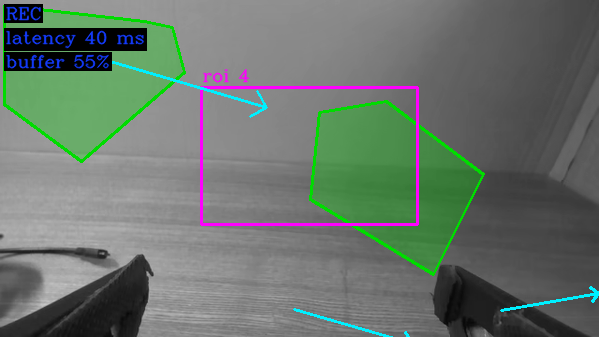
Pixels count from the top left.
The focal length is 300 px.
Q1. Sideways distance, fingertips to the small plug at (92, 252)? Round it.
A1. 24 cm to the left

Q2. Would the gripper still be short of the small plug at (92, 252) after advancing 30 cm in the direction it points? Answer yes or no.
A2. No

